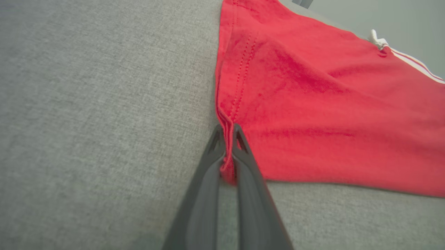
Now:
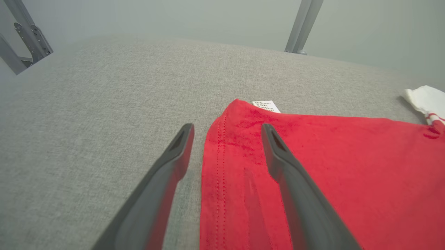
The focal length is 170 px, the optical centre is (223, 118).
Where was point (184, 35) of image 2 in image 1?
out of view
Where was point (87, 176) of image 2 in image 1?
[80, 21]
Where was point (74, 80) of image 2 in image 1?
out of view
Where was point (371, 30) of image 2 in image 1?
[369, 13]
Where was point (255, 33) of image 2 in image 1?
out of view
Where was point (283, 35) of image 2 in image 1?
out of view
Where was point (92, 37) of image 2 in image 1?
out of view
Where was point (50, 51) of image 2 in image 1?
out of view
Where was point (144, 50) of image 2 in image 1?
out of view
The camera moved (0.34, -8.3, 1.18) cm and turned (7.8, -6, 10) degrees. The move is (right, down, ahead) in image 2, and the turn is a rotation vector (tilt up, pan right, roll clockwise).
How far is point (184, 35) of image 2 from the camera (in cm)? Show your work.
In image 1: out of view, so can't triangulate
Depth ≈ 60.5 cm
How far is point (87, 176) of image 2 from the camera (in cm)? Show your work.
In image 1: (80, 21)
Lens distortion: too large to triangulate
Depth ≈ 12.9 cm
